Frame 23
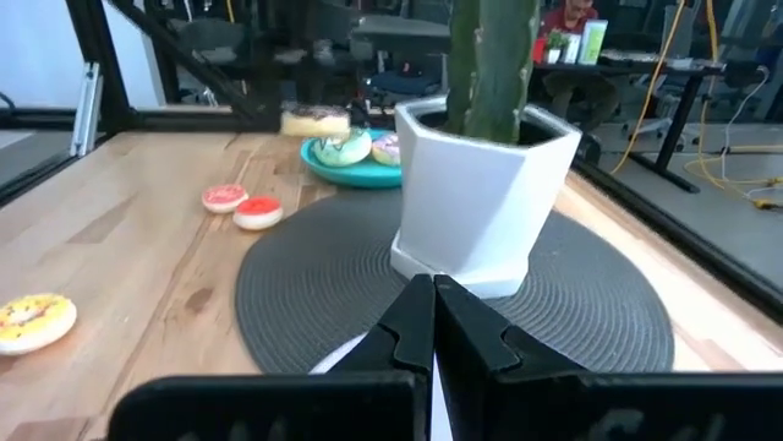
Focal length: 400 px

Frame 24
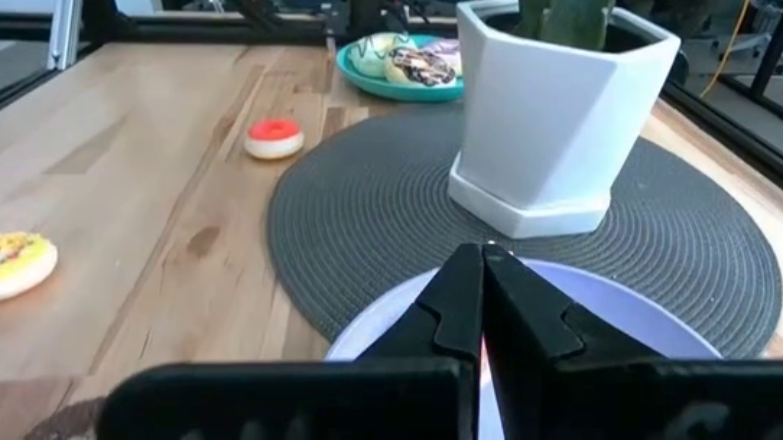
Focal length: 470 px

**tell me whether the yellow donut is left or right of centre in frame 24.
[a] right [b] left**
[b] left

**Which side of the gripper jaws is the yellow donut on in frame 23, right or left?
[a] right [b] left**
[b] left

